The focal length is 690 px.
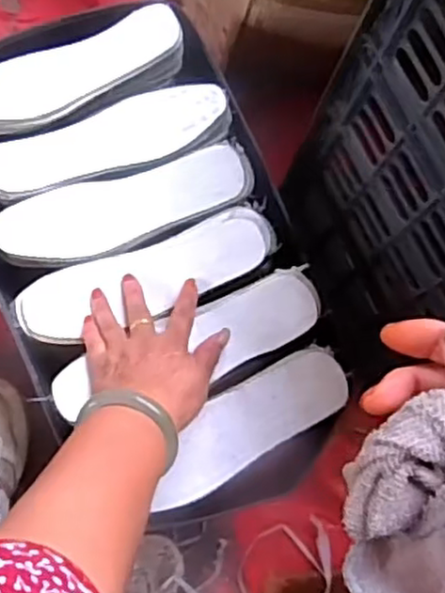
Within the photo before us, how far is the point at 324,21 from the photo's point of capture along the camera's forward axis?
67.8cm

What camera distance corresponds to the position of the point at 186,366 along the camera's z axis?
1.776 feet

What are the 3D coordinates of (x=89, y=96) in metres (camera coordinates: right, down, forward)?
(-0.128, -0.192, 0.648)

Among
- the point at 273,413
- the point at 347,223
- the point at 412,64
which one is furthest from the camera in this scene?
the point at 347,223

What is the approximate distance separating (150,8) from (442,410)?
540 millimetres

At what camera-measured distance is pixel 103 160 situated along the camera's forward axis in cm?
63.8

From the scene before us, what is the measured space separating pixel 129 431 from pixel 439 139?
29.4 centimetres

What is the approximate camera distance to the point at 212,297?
60.9cm

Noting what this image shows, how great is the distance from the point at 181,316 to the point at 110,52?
0.277 metres

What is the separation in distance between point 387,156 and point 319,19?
0.195 meters

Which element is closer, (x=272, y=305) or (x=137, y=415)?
(x=137, y=415)

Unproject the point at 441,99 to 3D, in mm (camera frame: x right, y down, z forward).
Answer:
(144, -131, 470)

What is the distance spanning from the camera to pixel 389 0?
474 mm

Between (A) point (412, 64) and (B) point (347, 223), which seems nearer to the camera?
(A) point (412, 64)

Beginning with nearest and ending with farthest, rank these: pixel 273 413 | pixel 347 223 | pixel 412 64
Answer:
pixel 412 64
pixel 273 413
pixel 347 223

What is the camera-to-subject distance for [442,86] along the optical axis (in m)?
0.461

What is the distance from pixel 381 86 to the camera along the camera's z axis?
525 millimetres

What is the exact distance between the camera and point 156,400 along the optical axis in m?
0.497

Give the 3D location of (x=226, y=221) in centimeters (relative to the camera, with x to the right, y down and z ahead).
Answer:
(0.3, -6.9, 62.6)

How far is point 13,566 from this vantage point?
33.2 cm

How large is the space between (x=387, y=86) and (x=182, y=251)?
0.219 meters

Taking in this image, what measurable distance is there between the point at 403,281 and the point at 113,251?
0.260 metres

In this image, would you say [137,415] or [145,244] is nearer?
[137,415]
